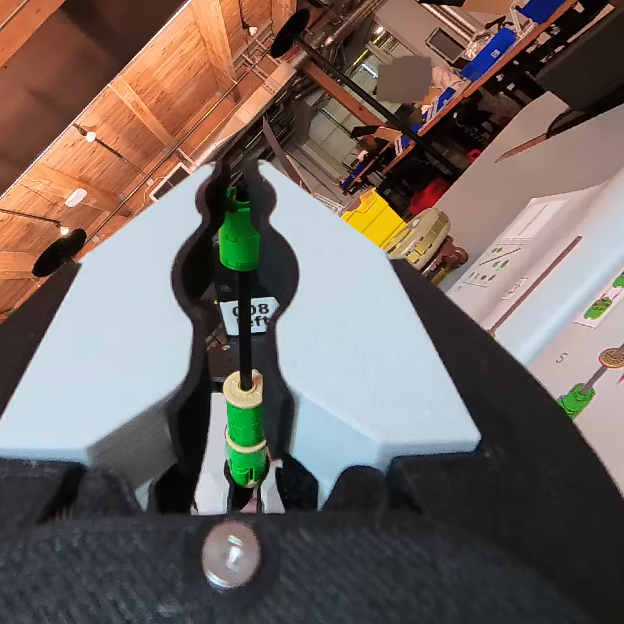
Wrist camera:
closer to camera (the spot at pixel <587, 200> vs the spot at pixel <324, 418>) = the spot at pixel <324, 418>
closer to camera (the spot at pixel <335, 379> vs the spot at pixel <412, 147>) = the spot at pixel <335, 379>
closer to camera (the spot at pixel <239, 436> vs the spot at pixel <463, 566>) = the spot at pixel <463, 566>
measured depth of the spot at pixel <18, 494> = 6.0cm
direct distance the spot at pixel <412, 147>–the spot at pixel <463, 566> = 467.7cm
